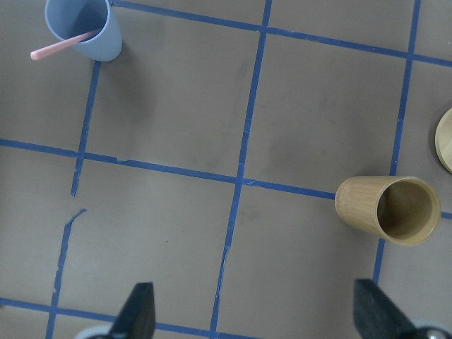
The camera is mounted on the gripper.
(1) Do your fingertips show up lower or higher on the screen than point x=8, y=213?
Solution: lower
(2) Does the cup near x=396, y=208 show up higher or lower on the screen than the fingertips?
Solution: higher
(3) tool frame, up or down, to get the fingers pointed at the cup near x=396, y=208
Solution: down
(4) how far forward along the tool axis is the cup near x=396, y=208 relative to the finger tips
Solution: 31.0cm
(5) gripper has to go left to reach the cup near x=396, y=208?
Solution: no
